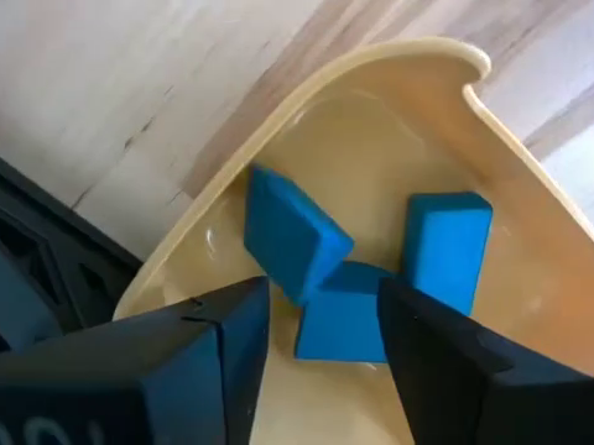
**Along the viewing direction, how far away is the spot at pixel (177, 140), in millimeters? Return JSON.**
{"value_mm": 129}

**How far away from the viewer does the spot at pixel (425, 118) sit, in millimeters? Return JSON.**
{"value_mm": 126}

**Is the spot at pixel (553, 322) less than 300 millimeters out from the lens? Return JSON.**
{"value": true}

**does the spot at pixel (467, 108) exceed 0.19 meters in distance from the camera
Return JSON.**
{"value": false}

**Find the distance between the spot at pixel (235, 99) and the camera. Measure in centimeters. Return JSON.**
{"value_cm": 12.6}

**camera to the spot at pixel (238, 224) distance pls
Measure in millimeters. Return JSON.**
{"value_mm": 134}

